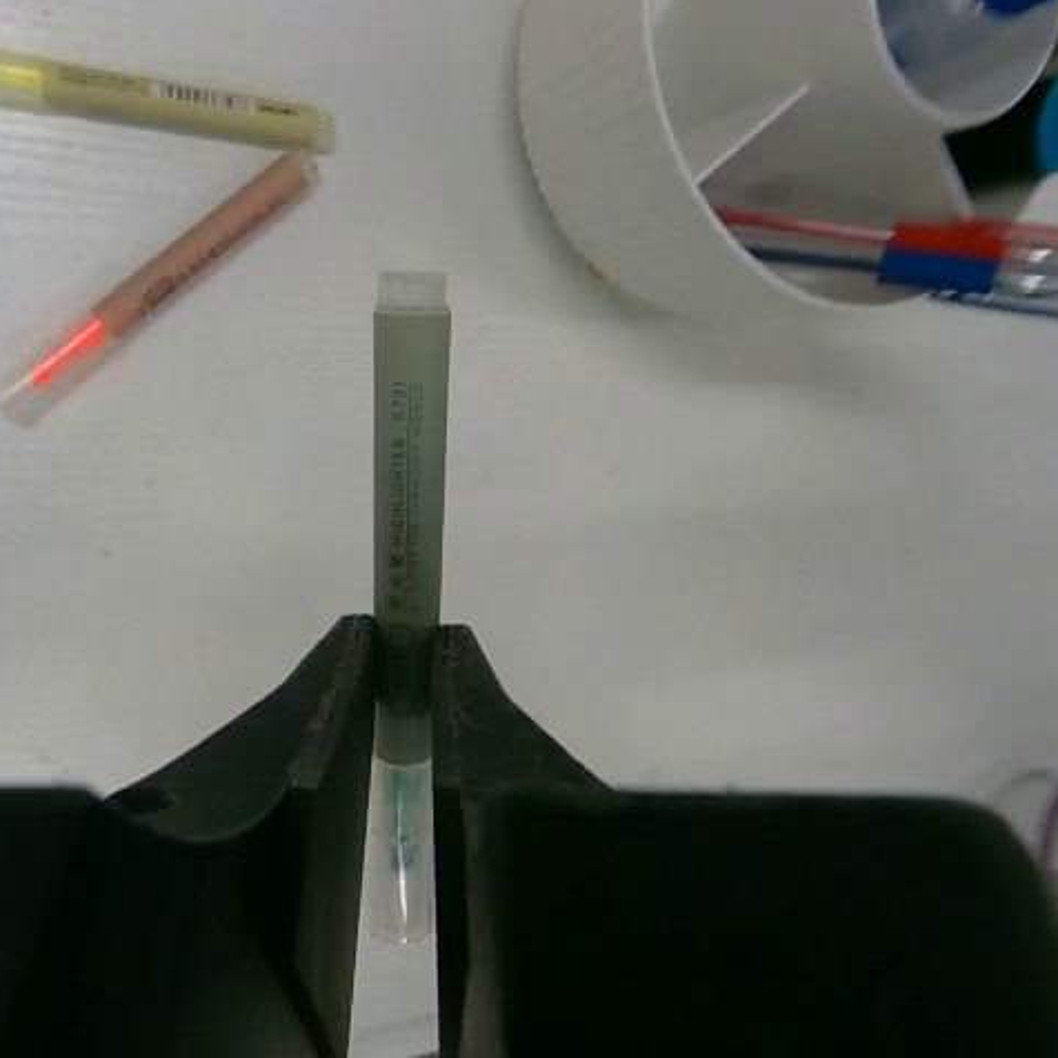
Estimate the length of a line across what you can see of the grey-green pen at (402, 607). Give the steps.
Physical size ≈ 1.0 cm
Edges: (374, 607), (438, 607)
Apparent size = 438 - 374 = 64 px
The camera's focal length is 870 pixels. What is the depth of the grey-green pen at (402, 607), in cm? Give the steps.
Distance = focal length · physical size / apparent size = 870 · 1.0 / 64 = 13.6 cm
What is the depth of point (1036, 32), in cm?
20.8
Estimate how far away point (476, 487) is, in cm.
30.7
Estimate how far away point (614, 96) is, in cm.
21.5
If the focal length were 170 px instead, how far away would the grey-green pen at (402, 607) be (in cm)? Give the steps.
Distance = focal length · physical size / apparent size = 170 · 1.0 / 64 = 2.7 cm
